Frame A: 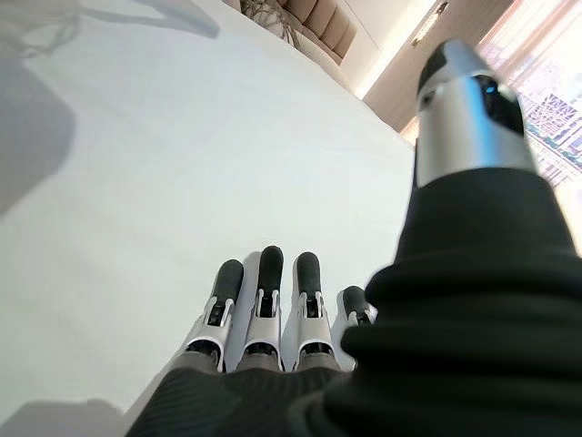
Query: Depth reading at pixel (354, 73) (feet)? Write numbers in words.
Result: eight feet
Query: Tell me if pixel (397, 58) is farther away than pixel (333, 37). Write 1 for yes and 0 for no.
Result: 1
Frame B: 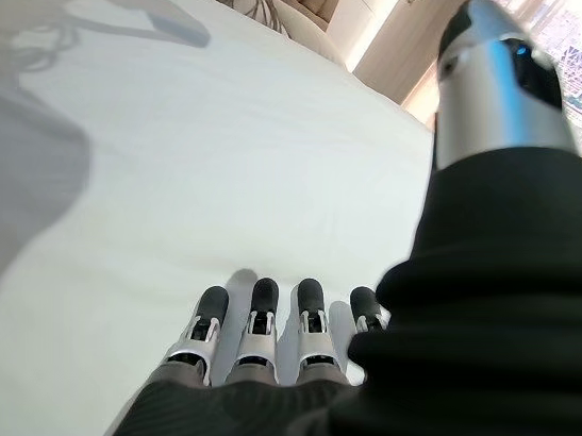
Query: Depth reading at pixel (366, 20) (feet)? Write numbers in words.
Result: eight feet
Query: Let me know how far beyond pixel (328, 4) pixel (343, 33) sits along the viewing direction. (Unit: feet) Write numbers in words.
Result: two feet
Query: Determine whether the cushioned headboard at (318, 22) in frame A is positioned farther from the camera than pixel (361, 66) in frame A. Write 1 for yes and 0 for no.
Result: 0
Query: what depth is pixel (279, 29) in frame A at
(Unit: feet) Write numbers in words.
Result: three feet
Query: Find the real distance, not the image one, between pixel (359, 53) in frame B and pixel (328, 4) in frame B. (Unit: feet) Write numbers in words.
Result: three feet
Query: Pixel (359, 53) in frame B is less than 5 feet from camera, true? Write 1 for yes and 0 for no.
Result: 0
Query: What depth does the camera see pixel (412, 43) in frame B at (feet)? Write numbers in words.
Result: eight feet
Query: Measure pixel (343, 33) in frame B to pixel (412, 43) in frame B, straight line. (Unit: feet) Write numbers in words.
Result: two feet
